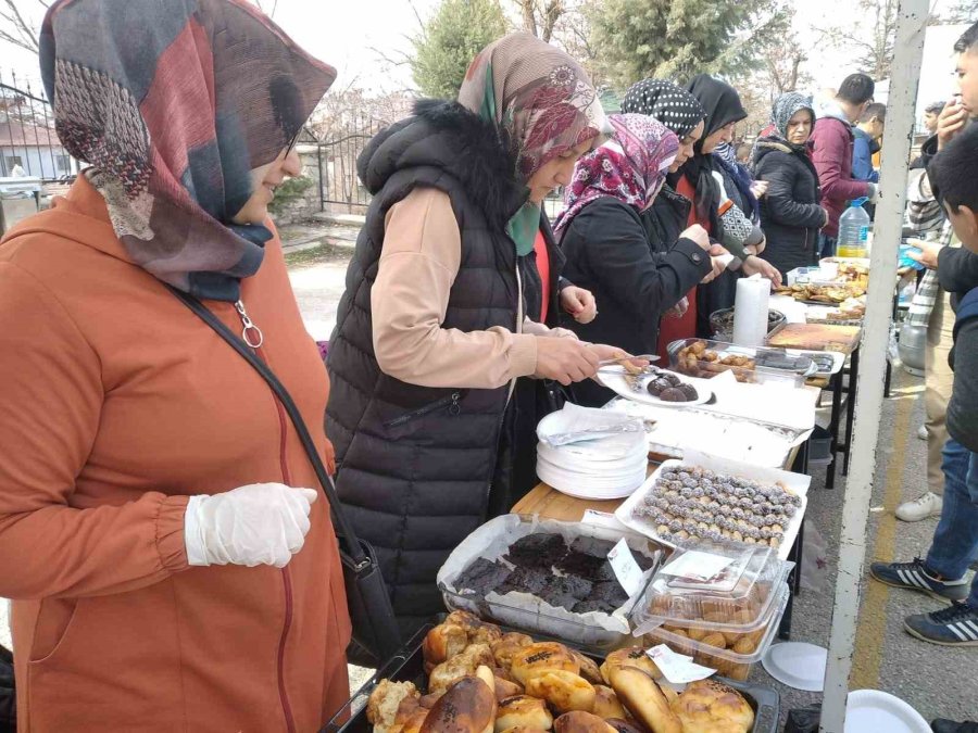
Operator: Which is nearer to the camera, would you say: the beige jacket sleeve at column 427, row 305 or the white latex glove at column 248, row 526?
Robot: The white latex glove
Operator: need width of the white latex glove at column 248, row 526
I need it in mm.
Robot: Approx. 94 millimetres
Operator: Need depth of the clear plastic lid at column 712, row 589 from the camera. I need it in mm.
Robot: Approx. 1303 millimetres
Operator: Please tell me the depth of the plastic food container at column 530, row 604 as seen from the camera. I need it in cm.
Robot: Approx. 130 centimetres
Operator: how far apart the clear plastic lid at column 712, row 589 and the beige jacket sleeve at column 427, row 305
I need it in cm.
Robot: Approx. 62 centimetres
